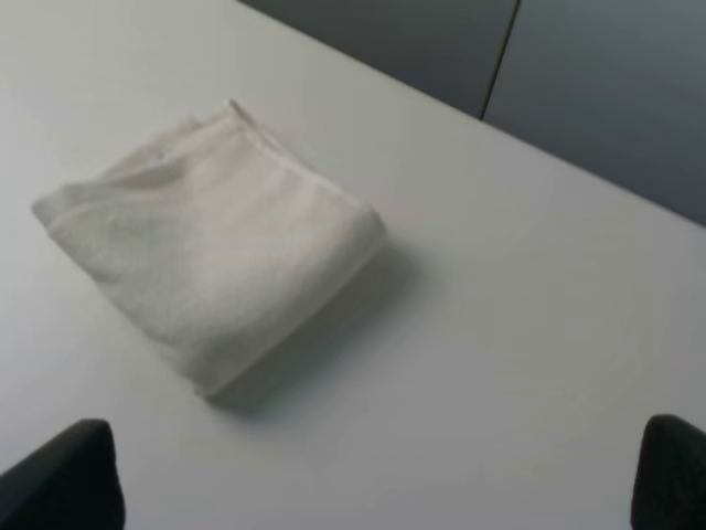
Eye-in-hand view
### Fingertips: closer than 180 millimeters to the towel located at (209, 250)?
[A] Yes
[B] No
[B]

